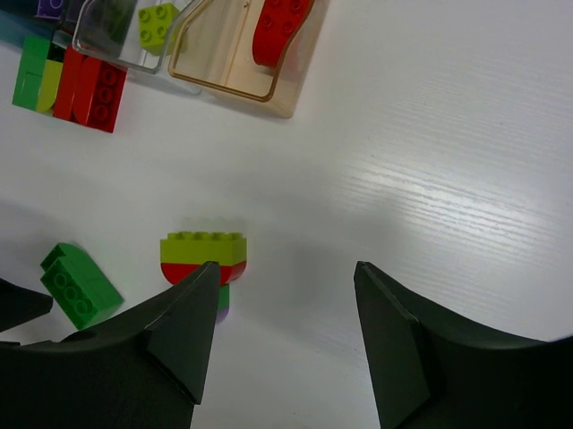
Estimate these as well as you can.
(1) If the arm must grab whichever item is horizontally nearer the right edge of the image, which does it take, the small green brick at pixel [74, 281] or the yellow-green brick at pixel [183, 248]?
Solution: the yellow-green brick
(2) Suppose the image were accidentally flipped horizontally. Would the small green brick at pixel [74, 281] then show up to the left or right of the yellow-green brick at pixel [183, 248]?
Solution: right
